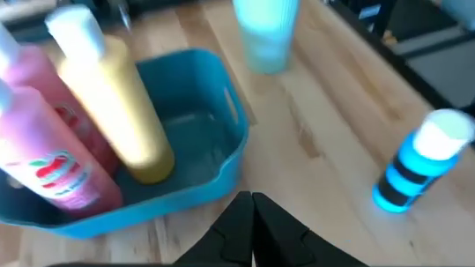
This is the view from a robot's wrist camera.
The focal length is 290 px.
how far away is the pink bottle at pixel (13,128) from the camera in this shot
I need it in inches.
6.4 inches.
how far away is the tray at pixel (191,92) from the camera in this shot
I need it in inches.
12.3 inches.
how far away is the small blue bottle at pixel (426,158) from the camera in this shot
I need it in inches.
7.5 inches.
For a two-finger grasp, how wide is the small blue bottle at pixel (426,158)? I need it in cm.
3.3 centimeters.
